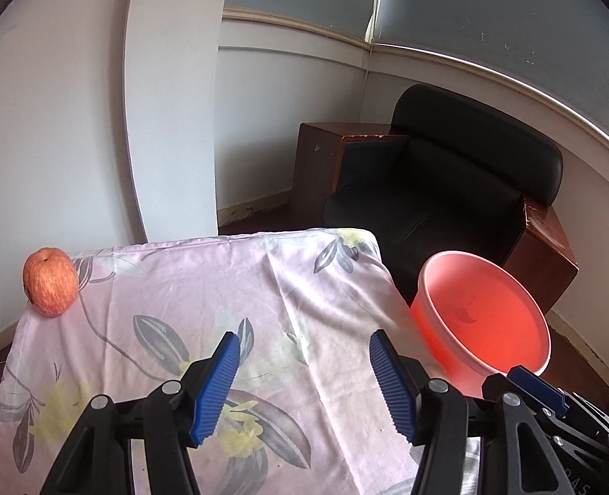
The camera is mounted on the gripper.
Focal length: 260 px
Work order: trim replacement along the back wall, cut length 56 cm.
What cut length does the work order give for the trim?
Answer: 56 cm
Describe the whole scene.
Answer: A robot gripper with two blue-padded fingers faces a surface covered in a pale floral cloth. A round reddish-orange fruit sits on the left, and a pinkish-red tub is on the right. Behind them, a black armchair with wooden arms stands in the corner of a room with pale walls.
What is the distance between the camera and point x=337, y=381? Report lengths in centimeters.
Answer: Roughly 22.1 centimeters.
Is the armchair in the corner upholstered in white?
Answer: No, it's black.
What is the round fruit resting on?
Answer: It is resting on a pale cloth with a leaf and flower pattern.
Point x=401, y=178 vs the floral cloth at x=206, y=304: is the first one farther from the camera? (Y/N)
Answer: Y.
